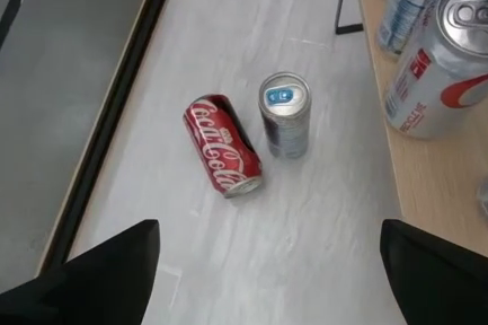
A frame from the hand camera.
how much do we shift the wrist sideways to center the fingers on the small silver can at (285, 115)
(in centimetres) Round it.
4 right
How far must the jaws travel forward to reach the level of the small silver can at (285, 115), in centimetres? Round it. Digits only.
25
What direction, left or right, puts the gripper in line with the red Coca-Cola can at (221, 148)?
left
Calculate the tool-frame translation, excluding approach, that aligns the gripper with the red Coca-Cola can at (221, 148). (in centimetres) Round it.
2 left and 7 down
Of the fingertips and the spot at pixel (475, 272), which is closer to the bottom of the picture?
the spot at pixel (475, 272)
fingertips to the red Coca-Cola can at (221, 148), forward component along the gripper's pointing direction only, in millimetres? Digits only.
313
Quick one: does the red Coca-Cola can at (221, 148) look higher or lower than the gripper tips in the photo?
higher
